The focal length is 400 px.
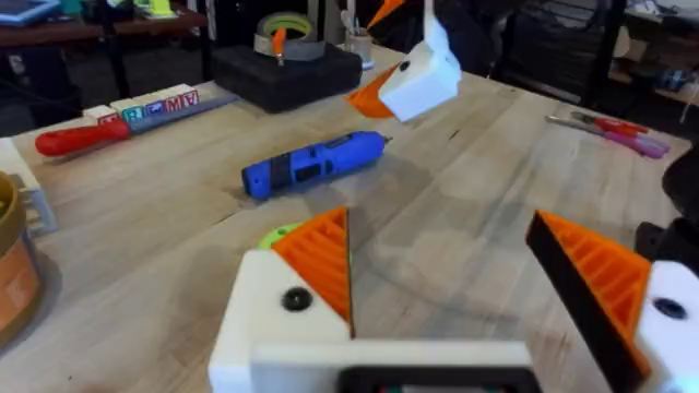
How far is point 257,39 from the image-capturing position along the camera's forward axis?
0.683 metres

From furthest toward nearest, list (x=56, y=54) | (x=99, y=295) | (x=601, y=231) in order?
(x=56, y=54), (x=601, y=231), (x=99, y=295)

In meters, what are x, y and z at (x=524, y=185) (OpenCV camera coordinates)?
(0.251, -0.022, 0.560)

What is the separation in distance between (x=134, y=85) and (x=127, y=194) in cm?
249.6

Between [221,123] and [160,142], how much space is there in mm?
95

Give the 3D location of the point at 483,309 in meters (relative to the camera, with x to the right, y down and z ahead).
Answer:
(0.128, 0.102, 0.372)

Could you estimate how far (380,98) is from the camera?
12.05 inches

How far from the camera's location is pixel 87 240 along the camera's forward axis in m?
0.379

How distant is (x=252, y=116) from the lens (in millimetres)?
631

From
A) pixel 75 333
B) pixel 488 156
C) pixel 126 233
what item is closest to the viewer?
pixel 75 333

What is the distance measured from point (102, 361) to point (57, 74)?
1.363m

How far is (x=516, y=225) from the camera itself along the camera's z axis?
18.98 inches

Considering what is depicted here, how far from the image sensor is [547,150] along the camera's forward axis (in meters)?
0.659

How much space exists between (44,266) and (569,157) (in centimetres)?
70.6

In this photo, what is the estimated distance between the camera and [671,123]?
58.16 inches

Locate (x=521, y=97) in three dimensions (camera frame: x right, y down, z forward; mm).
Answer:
(372, -219, 846)

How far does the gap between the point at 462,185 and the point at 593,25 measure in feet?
4.553

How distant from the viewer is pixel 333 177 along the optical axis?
1.694 ft

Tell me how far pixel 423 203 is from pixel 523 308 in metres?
0.168

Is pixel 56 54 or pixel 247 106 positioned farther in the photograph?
pixel 56 54

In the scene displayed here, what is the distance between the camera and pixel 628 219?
52.1 cm

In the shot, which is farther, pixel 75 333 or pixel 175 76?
pixel 175 76
